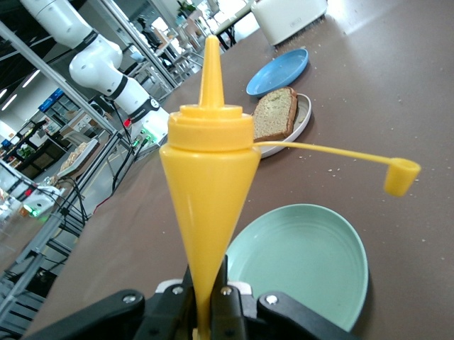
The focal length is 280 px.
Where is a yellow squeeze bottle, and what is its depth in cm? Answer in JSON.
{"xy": [210, 159], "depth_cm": 10.5}
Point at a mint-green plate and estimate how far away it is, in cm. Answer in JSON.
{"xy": [301, 251], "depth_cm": 34.9}
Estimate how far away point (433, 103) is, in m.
0.392
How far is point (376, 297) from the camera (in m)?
0.268
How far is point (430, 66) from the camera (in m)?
0.449
